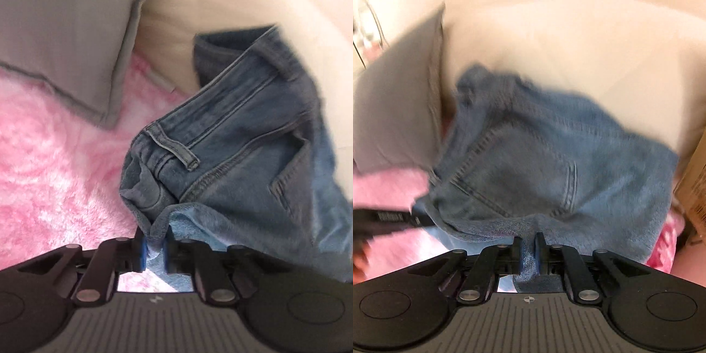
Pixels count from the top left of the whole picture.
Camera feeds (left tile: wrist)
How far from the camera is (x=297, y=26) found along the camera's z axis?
0.990ft

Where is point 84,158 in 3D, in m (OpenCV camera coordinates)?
(-0.098, -0.019, 0.232)

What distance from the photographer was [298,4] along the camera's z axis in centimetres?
28.6

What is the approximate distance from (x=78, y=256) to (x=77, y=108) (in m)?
0.217

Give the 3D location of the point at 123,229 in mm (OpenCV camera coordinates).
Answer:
(-52, 52, 220)

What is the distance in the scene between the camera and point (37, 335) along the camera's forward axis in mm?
38

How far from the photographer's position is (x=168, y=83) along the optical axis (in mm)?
347

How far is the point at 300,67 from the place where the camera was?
0.211 m

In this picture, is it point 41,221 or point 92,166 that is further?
point 92,166

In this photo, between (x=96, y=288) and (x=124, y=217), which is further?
(x=124, y=217)

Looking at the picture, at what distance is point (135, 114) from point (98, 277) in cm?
24.9

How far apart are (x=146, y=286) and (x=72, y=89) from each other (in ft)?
0.783

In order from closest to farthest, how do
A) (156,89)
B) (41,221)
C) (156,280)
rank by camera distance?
(41,221)
(156,280)
(156,89)

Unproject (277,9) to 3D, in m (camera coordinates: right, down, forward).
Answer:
(0.181, -0.283, 0.289)

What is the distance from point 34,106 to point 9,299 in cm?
24.4

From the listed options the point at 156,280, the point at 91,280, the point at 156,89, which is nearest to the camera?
the point at 91,280

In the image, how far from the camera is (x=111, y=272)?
0.074 meters

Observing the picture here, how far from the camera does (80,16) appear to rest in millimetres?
205

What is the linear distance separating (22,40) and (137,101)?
179 mm

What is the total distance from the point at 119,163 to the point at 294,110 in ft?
0.666

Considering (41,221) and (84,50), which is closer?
(41,221)

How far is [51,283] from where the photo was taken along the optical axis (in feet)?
0.199
